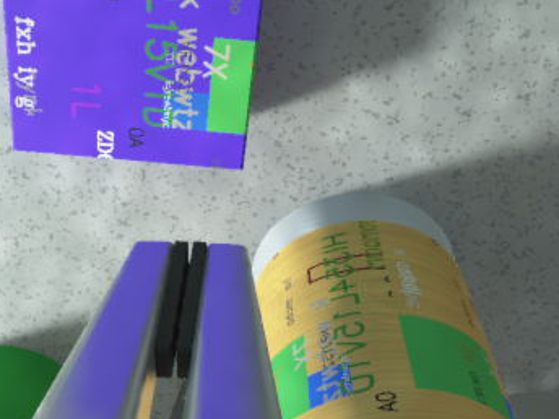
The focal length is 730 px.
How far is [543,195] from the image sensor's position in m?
0.24

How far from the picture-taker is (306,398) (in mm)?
181

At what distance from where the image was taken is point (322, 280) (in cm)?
20.9

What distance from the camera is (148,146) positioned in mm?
192

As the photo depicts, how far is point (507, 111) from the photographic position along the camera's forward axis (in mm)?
223

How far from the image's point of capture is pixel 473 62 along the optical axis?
0.699 feet

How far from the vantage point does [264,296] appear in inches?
8.90

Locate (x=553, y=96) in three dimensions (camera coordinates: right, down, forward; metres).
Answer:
(0.082, -0.034, 0.221)

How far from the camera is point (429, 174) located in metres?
0.23

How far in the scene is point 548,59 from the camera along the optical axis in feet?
0.70
